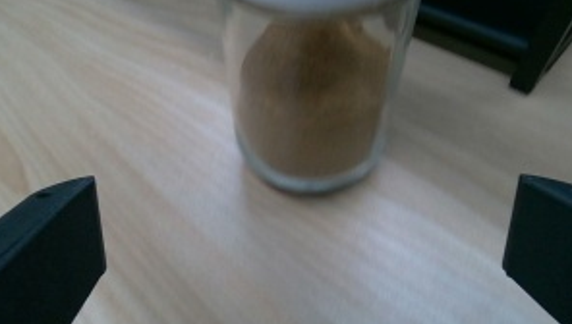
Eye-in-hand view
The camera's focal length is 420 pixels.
Query: Point to a white-capped spice jar. It may not be in the frame, in which case answer None.
Result: <315, 64>
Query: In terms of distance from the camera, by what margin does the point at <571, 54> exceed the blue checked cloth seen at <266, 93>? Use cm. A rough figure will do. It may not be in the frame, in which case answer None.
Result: None
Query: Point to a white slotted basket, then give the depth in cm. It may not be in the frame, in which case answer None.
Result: None
Query: How far back from the lens is the point at <29, 2>? Use cm. A rough figure will do.
Result: Roughly 27 centimeters.
Query: Can you tell me whether the point at <109, 26> or the point at <321, 296> is closer to the camera?
Result: The point at <321, 296> is nearer.
